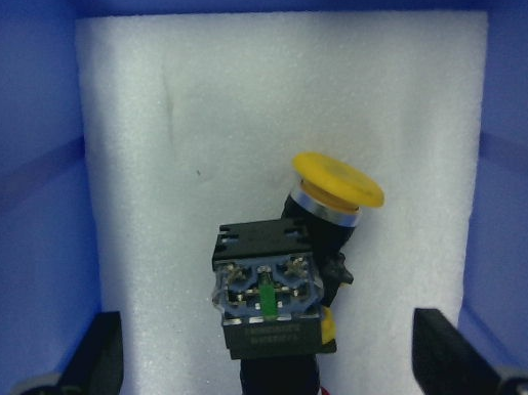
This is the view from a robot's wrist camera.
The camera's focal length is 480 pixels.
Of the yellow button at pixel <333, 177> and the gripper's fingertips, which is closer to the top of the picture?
The yellow button at pixel <333, 177>

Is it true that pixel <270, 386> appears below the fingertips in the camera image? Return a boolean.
True

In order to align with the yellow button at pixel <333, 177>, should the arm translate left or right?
Right

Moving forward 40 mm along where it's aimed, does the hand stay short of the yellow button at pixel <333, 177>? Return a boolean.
False

